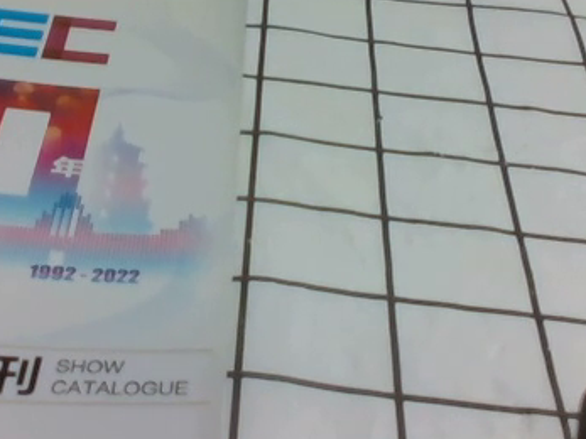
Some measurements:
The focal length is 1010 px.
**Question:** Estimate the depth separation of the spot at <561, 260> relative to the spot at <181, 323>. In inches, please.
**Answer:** My estimate is 2.8 inches.

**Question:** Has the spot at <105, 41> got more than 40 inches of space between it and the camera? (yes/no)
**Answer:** No

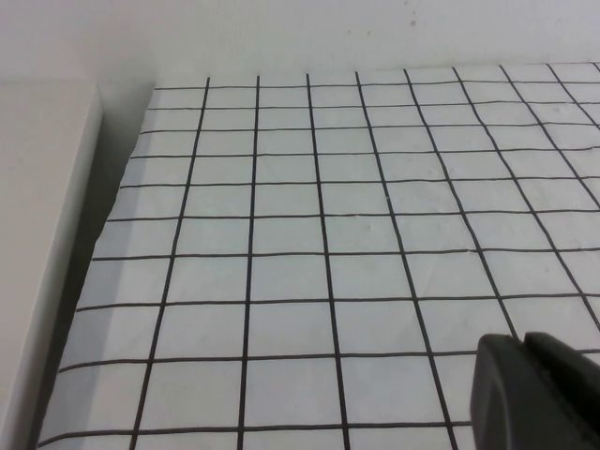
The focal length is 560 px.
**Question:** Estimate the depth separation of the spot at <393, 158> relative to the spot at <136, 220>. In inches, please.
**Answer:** My estimate is 2.4 inches.

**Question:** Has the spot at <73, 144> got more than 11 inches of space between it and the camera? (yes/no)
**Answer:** Yes

